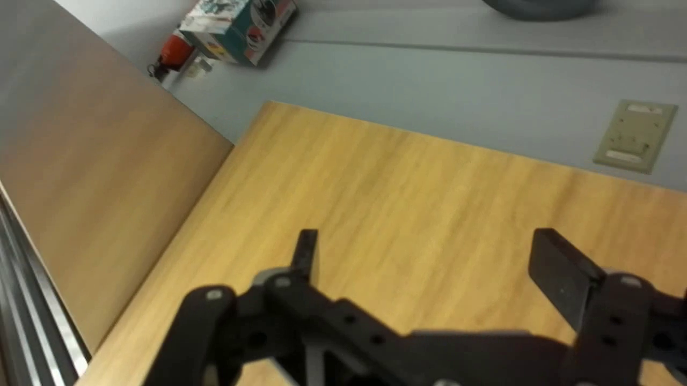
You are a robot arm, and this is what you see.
Looking at the blurred teal-and-white cardboard box at (239, 31) and the point at (300, 268), the camera sits closer to the point at (300, 268).
Looking at the point at (564, 227) and the point at (158, 358), the camera sits closer to the point at (158, 358).
Looking at the point at (148, 45) and the point at (478, 350), the camera sits closer to the point at (478, 350).
Looking at the point at (262, 234) and the point at (178, 66), the camera sits closer to the point at (262, 234).
